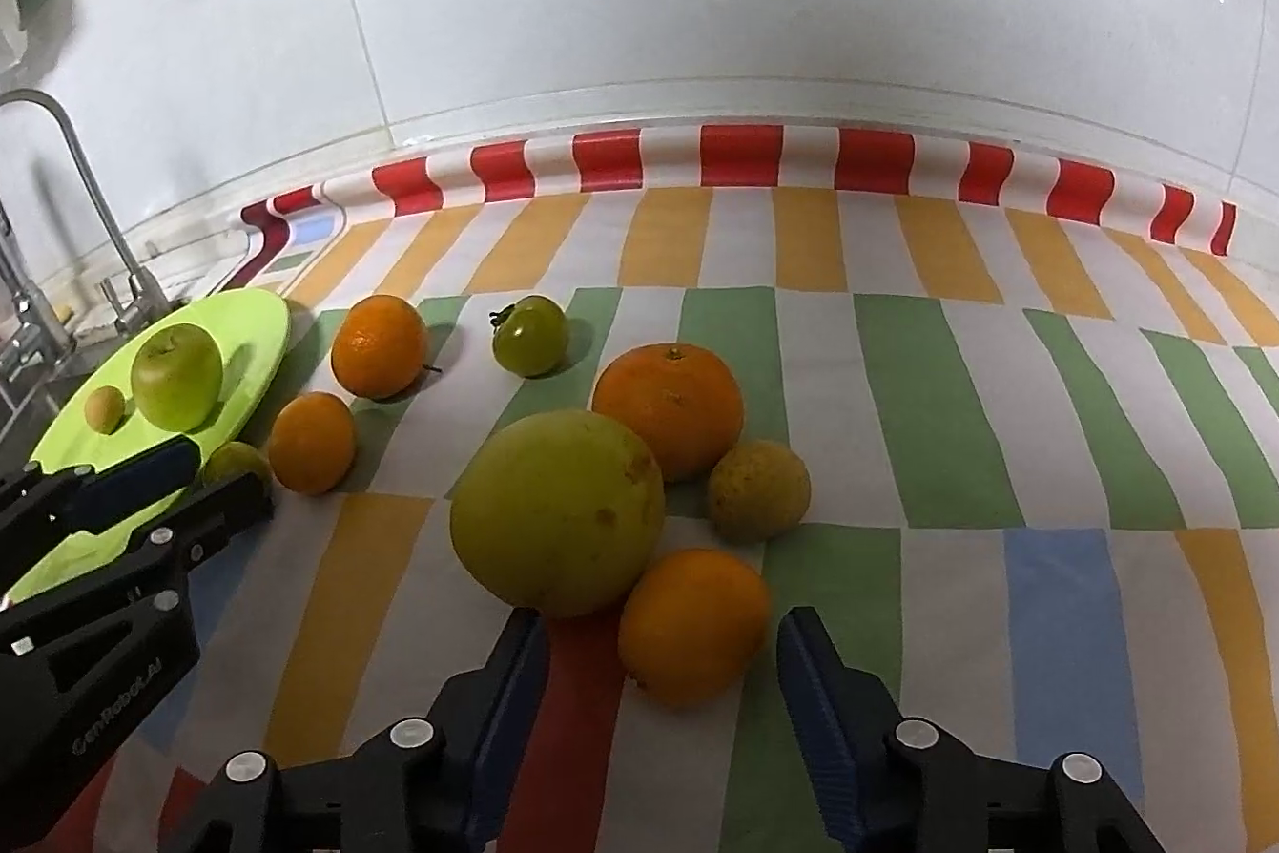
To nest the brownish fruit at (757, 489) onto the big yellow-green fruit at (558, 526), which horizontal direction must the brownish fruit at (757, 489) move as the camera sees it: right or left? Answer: left
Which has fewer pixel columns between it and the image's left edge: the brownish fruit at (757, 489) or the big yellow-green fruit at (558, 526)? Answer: the big yellow-green fruit
